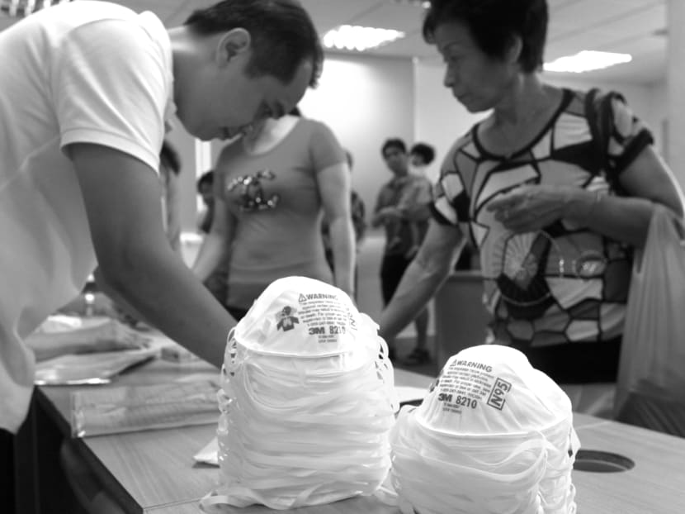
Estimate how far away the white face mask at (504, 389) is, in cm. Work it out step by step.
Endpoints: (417, 407), (571, 407)
Physical size ≈ 11.6 cm
Size in pixels = 571 − 417 = 154 px
Focal length ≈ 710 px
Distance from the camera = focal length × physical size ÷ size in pixels = 710 × 11.6 ÷ 154 = 53.5 cm
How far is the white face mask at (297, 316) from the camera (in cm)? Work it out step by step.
Endpoints: (235, 327), (361, 339)
Physical size ≈ 10.9 cm
Size in pixels = √((361 − 235)² + (339 − 327)²) = 127 px
Distance from the camera = focal length × physical size ÷ size in pixels = 710 × 10.9 ÷ 127 = 60.9 cm
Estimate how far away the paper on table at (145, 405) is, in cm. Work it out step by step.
Endpoints: (70, 414), (217, 400)
Physical size ≈ 21.6 cm
Size in pixels = √((217 − 70)² + (414 − 400)²) = 148 px
Distance from the camera = focal length × physical size ÷ size in pixels = 710 × 21.6 ÷ 148 = 103.6 cm
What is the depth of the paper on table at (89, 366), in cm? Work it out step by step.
Endpoints: (36, 366), (158, 355)
Physical size ≈ 24.2 cm
Size in pixels = √((158 − 36)² + (366 − 355)²) = 122 px
Distance from the camera = focal length × physical size ÷ size in pixels = 710 × 24.2 ÷ 122 = 140.8 cm
